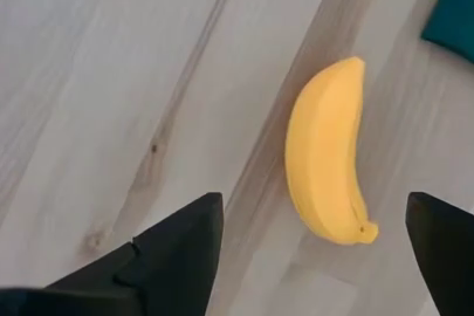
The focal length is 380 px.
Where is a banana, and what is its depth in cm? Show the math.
Position in the image: (325, 114)
Edges: (321, 72), (335, 241)
Span in the image = sqrt((335 - 321)^2 + (241 - 72)^2) = 170 px
True span: about 8.4 cm
Depth = focal length * true span / span in the image = 380 * 8.4 / 170 = 18.8 cm
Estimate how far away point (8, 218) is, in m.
0.181
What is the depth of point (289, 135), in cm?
18.4
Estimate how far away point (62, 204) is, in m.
0.185
